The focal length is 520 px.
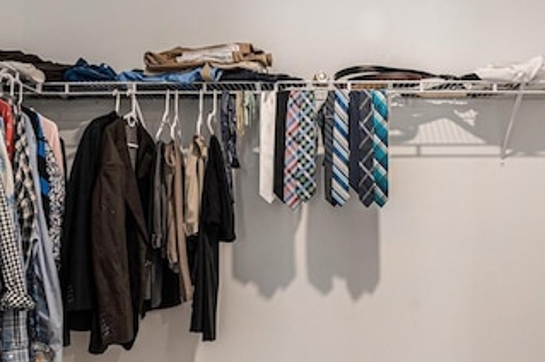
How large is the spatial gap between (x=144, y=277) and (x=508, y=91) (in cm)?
180

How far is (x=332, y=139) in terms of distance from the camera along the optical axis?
227cm

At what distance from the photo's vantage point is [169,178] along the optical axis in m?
2.33

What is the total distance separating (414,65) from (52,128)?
5.41ft

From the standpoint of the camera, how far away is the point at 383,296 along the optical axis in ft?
8.10

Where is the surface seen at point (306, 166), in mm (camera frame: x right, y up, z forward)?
(160, 59, 2291)

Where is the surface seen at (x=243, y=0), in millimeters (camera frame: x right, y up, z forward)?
(-125, 890, 2725)

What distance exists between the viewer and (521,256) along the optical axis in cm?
239

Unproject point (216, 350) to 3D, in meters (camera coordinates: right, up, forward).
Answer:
(-0.27, -0.84, 2.55)

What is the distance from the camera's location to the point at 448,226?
246 centimetres

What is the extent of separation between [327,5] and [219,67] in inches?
26.2

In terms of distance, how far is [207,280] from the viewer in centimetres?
230

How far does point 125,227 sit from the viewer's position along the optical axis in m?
2.21

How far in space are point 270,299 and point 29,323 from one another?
3.51 ft

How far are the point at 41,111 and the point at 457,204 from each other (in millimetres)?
2085

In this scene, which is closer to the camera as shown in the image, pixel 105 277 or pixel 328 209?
pixel 105 277

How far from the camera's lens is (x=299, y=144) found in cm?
230

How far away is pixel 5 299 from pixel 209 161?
3.16ft

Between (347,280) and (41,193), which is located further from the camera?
(347,280)

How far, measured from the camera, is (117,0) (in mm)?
2830

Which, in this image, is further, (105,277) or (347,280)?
(347,280)
